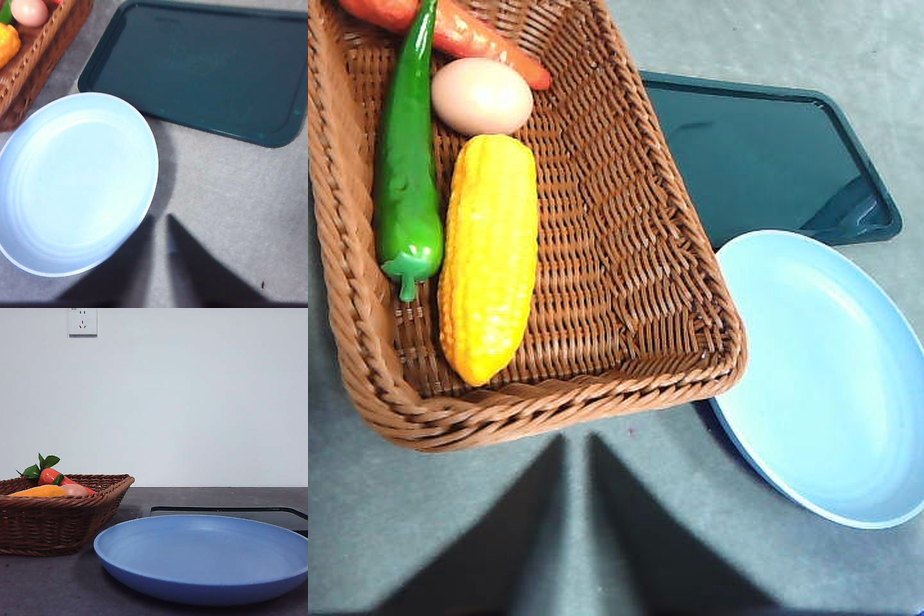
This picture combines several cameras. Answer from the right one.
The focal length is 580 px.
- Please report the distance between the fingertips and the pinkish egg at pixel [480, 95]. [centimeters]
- 26.3 centimeters
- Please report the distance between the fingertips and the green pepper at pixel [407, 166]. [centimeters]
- 21.9 centimeters
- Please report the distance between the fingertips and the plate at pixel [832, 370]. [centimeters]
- 34.3 centimeters
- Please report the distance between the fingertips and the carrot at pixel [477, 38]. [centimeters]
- 30.7 centimeters
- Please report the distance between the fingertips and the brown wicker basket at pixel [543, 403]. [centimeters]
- 11.8 centimeters
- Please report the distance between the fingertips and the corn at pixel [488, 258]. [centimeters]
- 16.8 centimeters
